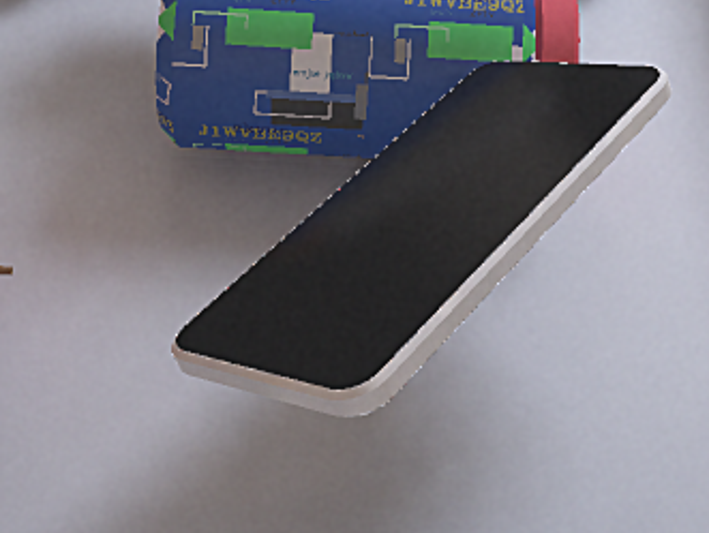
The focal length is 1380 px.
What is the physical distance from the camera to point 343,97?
0.453m

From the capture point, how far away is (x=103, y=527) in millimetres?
384

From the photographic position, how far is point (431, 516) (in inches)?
15.38

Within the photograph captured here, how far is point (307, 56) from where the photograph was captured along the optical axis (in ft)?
1.472

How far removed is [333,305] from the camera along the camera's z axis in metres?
0.356

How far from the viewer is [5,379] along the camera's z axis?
41.8cm
